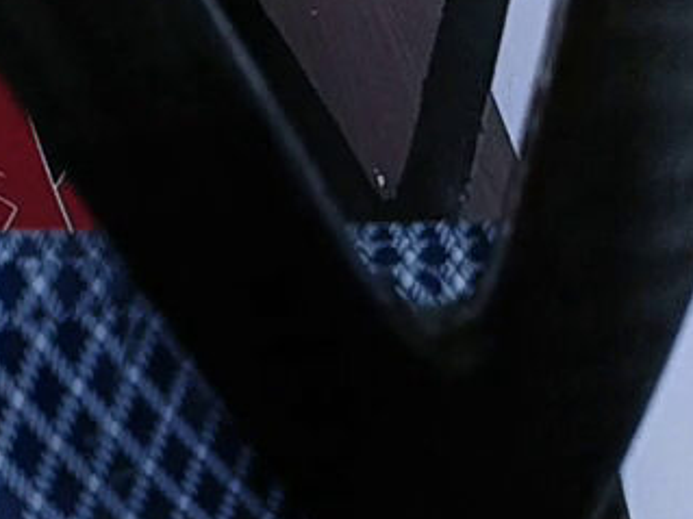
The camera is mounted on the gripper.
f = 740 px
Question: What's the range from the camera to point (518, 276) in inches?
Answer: 1.6 in.

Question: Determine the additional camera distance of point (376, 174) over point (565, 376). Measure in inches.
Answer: 15.8 in.

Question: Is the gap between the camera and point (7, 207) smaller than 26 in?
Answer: Yes.

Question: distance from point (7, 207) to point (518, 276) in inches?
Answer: 11.0 in.

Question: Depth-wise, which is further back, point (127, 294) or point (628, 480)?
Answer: Point (628, 480).

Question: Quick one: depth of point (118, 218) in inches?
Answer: 1.6 in.

